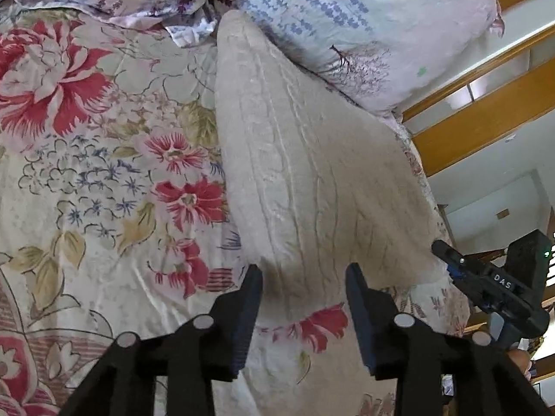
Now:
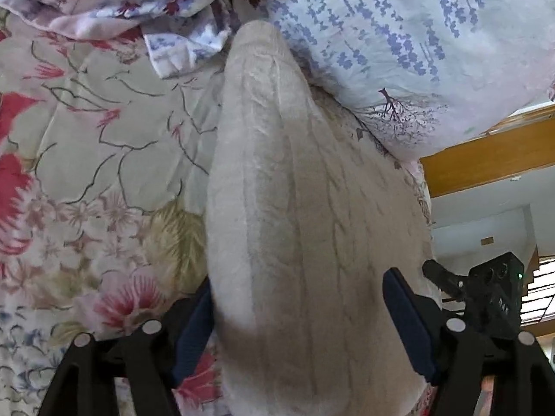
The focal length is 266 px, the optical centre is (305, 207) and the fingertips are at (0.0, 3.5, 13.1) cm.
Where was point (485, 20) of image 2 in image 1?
out of view
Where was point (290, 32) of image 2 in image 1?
[254, 16]
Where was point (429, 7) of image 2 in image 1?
out of view
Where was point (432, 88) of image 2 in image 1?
[369, 36]
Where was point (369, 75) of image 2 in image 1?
[317, 36]
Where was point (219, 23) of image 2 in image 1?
[209, 18]
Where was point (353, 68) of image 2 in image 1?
[304, 33]
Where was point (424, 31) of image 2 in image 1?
out of view
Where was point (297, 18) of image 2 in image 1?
[257, 7]
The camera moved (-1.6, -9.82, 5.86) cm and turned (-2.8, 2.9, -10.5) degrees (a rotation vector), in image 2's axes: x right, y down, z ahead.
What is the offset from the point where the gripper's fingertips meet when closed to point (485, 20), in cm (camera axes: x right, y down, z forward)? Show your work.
Same point in image 1: out of view, so can't triangulate
Estimated depth ~ 14.2 cm
Right of the camera ~ 15.2 cm
Down from the camera ~ -15.8 cm
From the fingertips = (right, down, depth) - fingertips = (15.2, -15.8, 14.2) - (0.0, 3.5, 13.1) = (15.2, -19.3, 1.1) cm
Between the fingers? no
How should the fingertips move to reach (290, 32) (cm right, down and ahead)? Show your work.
Same point in image 1: (254, 16)
Lens distortion: too large to triangulate
Estimated depth ~ 15.2 cm
Right of the camera ~ -1.1 cm
Down from the camera ~ -11.9 cm
From the fingertips = (right, down, depth) - fingertips = (-1.1, -11.9, 15.2) - (0.0, 3.5, 13.1) = (-1.1, -15.4, 2.1) cm
Between the fingers? no
